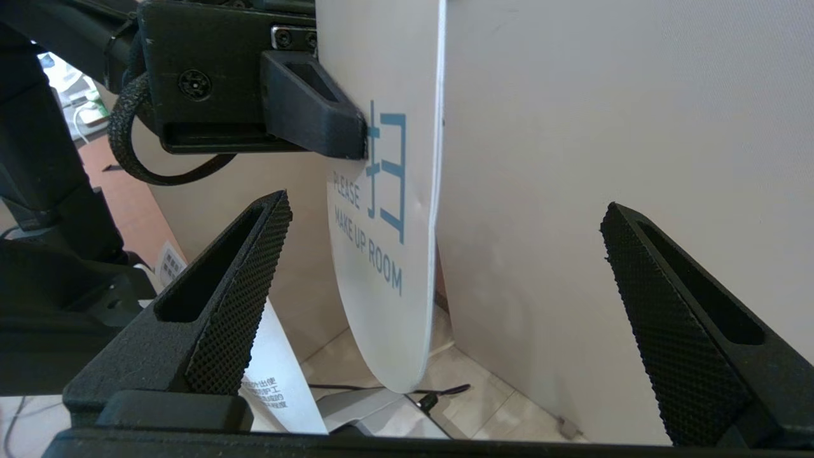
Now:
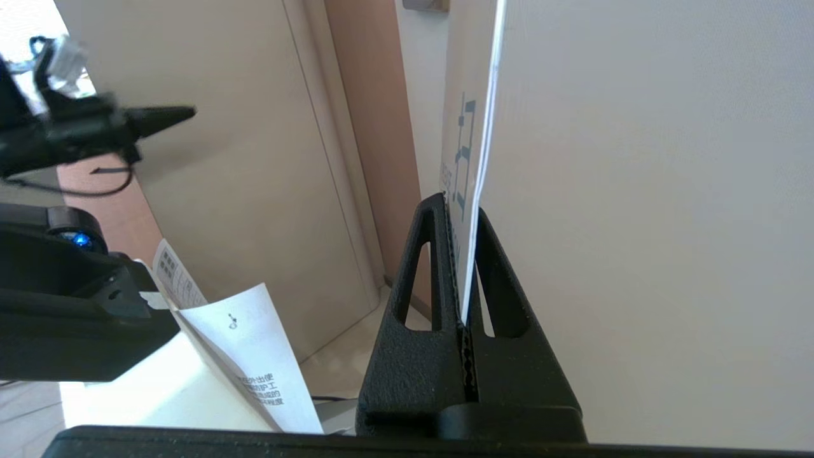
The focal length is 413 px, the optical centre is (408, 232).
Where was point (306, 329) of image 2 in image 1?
[319, 320]
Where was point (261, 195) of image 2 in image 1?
[268, 189]
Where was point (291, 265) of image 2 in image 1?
[301, 257]
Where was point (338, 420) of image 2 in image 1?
[351, 411]
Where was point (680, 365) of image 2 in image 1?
hidden
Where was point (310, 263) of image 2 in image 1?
[320, 254]
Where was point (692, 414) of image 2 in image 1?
hidden
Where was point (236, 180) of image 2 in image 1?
[243, 175]
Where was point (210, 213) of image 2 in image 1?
[218, 208]
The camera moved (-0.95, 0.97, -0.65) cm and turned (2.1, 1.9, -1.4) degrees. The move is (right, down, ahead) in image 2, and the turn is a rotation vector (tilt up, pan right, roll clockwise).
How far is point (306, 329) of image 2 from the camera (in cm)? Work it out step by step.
In image 1: (319, 320)
Lens distortion: small
Without the rotation = (319, 320) rotated by (-2.1, -1.9, 1.4) degrees = (301, 334)
Shift in x = 301 - 306 = -5 px, too small to triangulate
Depth ~ 98.7 cm
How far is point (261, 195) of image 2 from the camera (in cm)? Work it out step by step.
In image 1: (268, 189)
Lens distortion: small
Without the rotation = (268, 189) rotated by (-2.1, -1.9, 1.4) degrees = (254, 200)
Shift in x = 254 - 261 = -7 px, too small to triangulate
Depth ~ 75.3 cm
